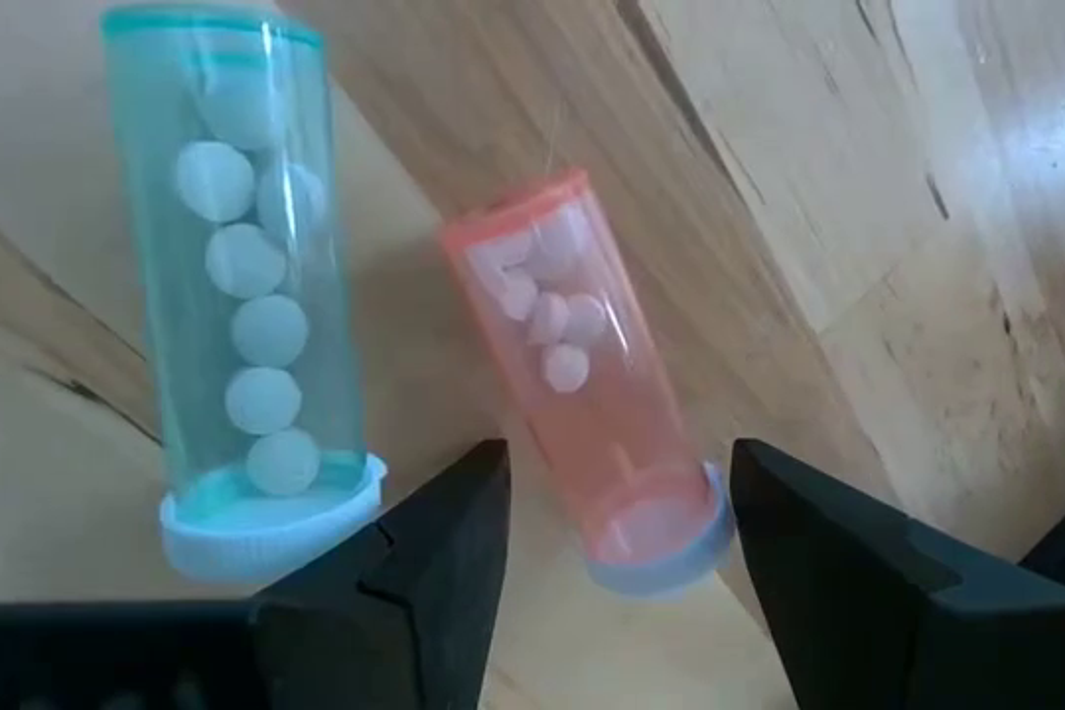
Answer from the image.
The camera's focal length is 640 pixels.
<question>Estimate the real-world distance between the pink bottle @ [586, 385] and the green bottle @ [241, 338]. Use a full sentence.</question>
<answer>The Euclidean distance from the pink bottle @ [586, 385] to the green bottle @ [241, 338] measures 4.9 cm.</answer>
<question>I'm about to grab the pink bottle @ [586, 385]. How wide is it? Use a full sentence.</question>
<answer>The true width of the pink bottle @ [586, 385] is 2.4 cm.</answer>
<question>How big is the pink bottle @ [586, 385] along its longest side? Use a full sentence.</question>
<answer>At its longest, the pink bottle @ [586, 385] measures roughly 6.4 cm.</answer>
